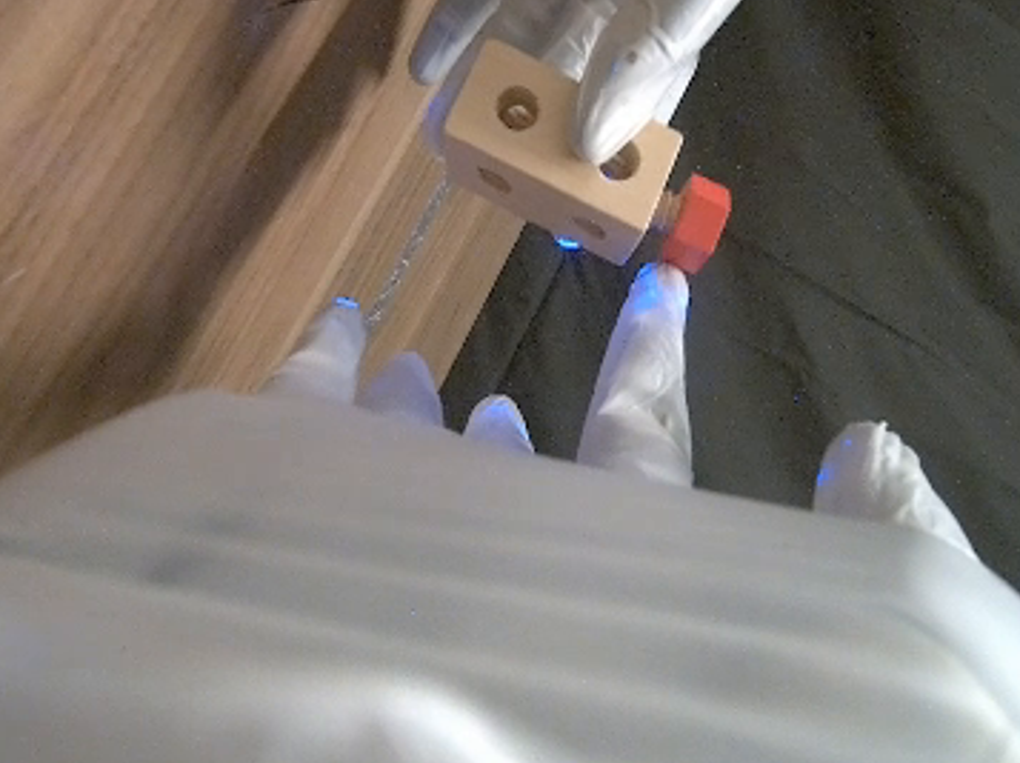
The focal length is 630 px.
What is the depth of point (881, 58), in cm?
74.0
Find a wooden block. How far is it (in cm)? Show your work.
Pixel: (512, 161)
Edges: (455, 101), (656, 203)
Span in pixels = √((656 − 455)² + (203 − 101)²) = 225 px
Real span ≈ 5.2 cm
Depth = focal length × real span ÷ span in pixels = 630 × 5.2 ÷ 225 = 14.6 cm
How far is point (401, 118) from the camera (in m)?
0.312
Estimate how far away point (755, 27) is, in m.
0.738
